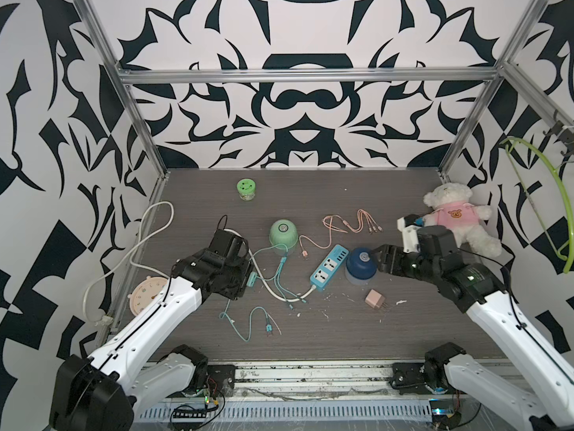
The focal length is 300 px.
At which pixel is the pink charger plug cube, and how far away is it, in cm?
(374, 299), 86.5 cm
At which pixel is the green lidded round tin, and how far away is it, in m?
(246, 188), 1.099 m
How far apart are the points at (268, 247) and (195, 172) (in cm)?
51.3
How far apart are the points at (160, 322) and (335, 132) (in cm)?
88.4
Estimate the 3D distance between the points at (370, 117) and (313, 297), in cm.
66.1
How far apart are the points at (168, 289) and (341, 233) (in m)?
0.643
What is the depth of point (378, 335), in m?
0.833
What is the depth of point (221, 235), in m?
0.628
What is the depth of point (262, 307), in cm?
87.0
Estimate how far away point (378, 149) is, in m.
1.200
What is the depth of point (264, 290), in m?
0.902
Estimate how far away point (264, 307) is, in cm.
87.1
